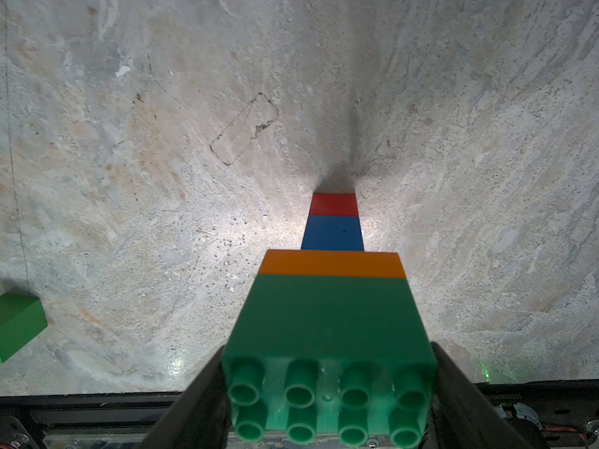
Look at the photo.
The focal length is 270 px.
Work out how much the end effector should move sideways and vertically to point at the green brick seen at (x=331, y=322). (Unit: centimeters) Roughly is fine. Answer: 0 centimeters to the right; 2 centimeters up
